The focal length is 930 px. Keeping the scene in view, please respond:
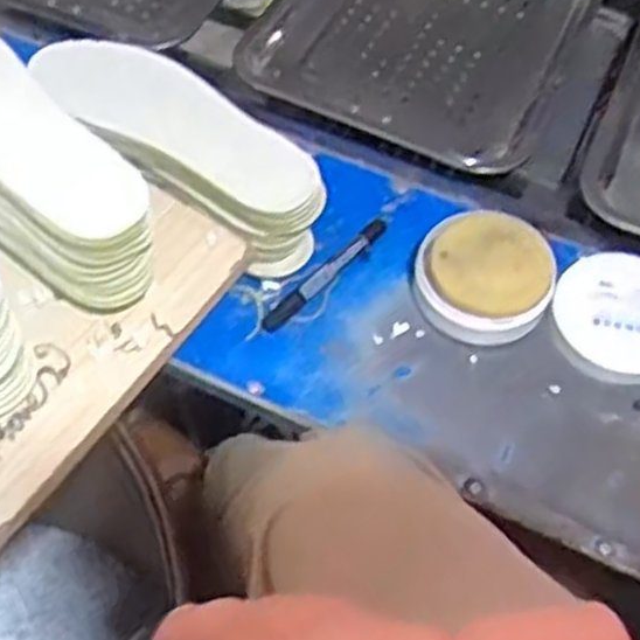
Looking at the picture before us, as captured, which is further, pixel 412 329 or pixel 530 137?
pixel 530 137

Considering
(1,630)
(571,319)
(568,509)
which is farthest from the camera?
(1,630)

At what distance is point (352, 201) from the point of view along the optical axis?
2.596 feet

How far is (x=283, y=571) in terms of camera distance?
1.936 ft

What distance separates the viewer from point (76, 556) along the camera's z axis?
100.9cm

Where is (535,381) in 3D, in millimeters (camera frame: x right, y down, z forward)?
(162, 46, 707)

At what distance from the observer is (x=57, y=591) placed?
984 mm

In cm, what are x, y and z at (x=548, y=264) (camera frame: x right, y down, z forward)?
(17.6, -4.3, 72.4)

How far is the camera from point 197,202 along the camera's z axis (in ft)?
2.328

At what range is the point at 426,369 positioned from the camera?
705 millimetres

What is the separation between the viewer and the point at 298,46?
84.2cm

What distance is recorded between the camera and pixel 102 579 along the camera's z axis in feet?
3.228

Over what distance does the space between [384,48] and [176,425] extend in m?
0.527

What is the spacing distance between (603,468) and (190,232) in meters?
0.347

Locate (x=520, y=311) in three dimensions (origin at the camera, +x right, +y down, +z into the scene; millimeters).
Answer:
(154, -7, 719)

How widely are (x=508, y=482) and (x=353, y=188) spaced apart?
0.288 metres

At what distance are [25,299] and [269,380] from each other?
187 millimetres

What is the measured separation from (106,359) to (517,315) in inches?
11.86

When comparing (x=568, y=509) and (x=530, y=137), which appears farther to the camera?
(x=530, y=137)

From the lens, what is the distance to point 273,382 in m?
0.692

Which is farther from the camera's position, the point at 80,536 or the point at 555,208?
the point at 80,536

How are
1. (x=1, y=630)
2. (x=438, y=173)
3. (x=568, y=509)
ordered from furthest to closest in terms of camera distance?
(x=1, y=630) > (x=438, y=173) > (x=568, y=509)

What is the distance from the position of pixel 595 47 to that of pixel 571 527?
514 mm
